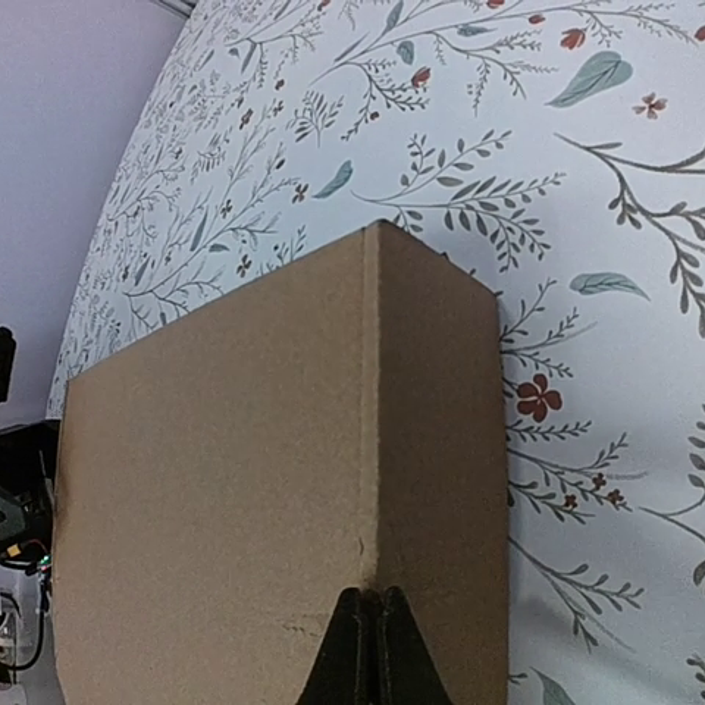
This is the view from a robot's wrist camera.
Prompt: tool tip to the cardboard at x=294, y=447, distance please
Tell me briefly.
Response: Measured at the fingertips, my distance to the cardboard at x=294, y=447 is 1.7 inches.

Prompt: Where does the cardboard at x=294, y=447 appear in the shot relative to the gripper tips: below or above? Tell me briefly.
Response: In the shot, the cardboard at x=294, y=447 is above the gripper tips.

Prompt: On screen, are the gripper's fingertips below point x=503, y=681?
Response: No.

